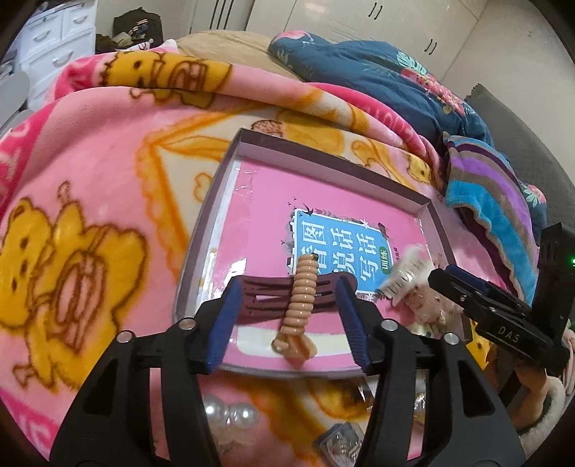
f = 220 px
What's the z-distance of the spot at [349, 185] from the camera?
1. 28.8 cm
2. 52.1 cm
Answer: 1
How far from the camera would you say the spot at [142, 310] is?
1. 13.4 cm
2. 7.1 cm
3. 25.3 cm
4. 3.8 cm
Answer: 1
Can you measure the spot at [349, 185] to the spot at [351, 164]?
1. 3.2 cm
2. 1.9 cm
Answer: 1
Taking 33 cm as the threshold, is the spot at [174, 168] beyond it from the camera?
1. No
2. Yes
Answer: 1
